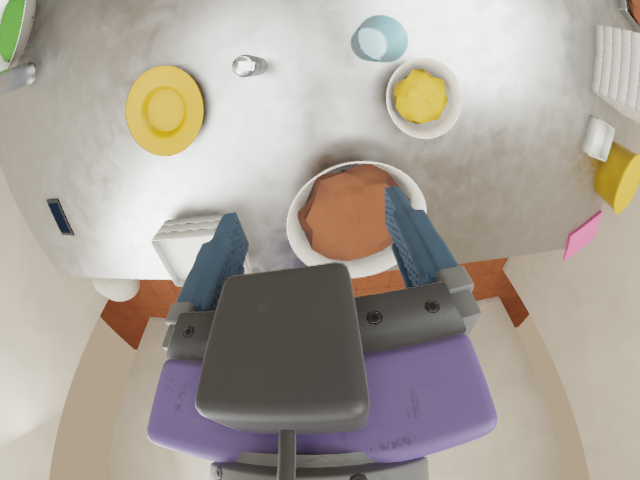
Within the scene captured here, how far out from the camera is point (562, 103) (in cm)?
36.2

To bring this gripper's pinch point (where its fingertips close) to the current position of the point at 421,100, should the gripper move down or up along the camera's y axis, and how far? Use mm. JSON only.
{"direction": "up", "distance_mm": 246}

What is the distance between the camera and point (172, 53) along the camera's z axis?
1.066 ft

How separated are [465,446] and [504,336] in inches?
51.33

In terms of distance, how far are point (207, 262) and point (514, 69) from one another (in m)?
0.682

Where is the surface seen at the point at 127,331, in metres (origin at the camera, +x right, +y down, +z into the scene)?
(-3.002, 1.427, 2.830)

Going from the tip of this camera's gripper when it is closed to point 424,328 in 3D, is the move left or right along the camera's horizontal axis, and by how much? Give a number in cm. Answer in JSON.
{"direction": "right", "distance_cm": 3.4}

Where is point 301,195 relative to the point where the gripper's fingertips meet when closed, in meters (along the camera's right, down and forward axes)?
(-0.032, -0.075, 0.331)

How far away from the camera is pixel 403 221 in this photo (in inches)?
4.57

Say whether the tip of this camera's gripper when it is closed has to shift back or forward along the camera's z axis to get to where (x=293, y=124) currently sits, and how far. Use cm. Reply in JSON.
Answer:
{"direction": "forward", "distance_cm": 29.2}

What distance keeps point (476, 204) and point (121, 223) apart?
3.373ft

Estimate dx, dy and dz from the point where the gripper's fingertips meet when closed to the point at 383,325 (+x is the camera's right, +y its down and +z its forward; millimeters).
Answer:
(23, 39, -93)

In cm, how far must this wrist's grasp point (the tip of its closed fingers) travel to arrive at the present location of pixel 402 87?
37.8

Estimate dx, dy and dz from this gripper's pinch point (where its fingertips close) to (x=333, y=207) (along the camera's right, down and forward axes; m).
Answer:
(0.032, -0.050, 0.334)

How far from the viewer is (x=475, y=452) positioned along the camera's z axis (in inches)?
48.06

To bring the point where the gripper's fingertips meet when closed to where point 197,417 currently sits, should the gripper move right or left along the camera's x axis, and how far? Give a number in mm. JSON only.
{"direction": "left", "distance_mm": 27}

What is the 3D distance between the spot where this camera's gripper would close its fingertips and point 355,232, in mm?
379

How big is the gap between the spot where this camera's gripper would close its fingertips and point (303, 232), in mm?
415

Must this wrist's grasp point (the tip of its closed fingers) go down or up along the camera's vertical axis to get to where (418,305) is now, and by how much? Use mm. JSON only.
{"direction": "down", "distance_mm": 34}

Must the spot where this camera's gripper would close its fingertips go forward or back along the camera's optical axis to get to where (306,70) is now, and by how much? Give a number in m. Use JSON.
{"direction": "forward", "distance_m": 0.224}
